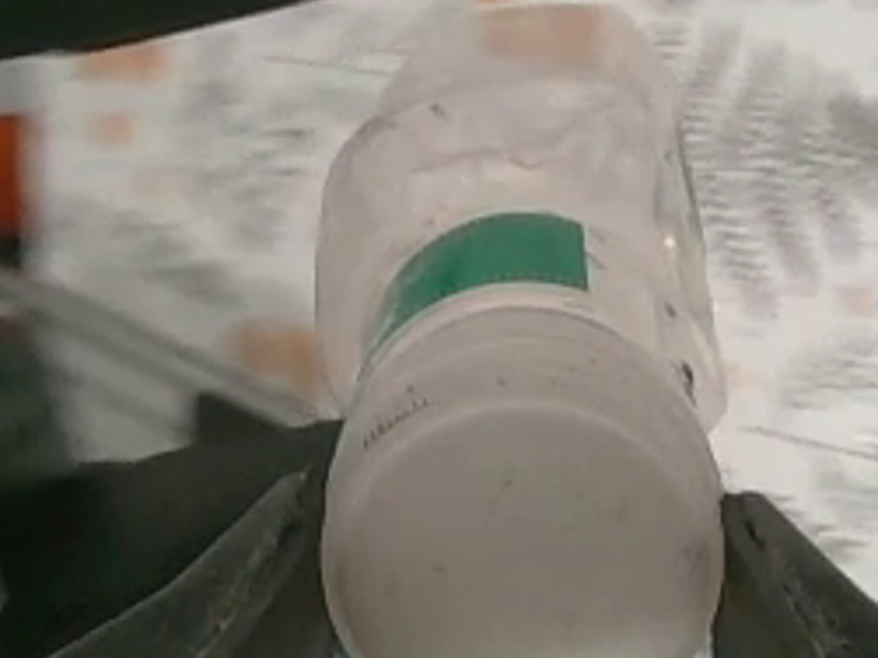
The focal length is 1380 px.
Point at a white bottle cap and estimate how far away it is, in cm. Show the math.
Location: (519, 540)
Opposite edges: (327, 525), (718, 525)
Size in pixels = 718 - 327 = 391 px
Real size ≈ 3.8 cm
Depth = focal length × real size / size in pixels = 1380 × 3.8 / 391 = 13.4 cm
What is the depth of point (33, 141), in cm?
75.9
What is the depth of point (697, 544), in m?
0.134
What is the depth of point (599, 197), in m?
0.183
